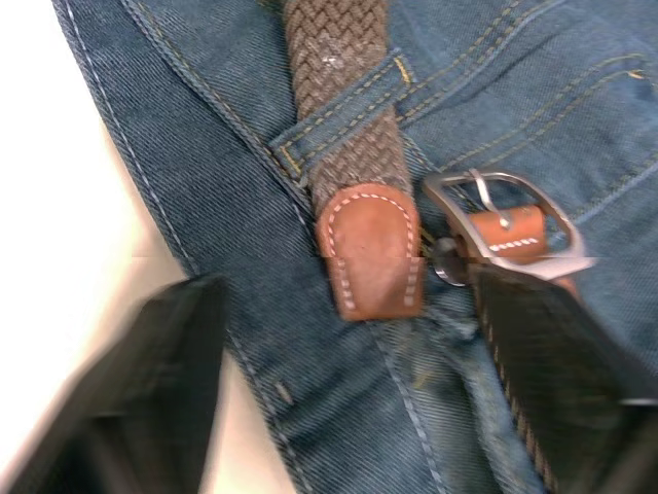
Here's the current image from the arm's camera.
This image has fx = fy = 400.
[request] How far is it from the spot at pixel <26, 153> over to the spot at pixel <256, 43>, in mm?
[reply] 69
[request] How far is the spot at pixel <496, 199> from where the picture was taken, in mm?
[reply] 126
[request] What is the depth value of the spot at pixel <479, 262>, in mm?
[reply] 102
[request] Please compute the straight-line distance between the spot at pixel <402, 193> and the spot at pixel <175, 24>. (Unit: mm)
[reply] 79
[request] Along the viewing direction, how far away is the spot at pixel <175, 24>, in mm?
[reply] 111
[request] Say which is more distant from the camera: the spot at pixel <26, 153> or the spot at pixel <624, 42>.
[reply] spot at pixel <624, 42>
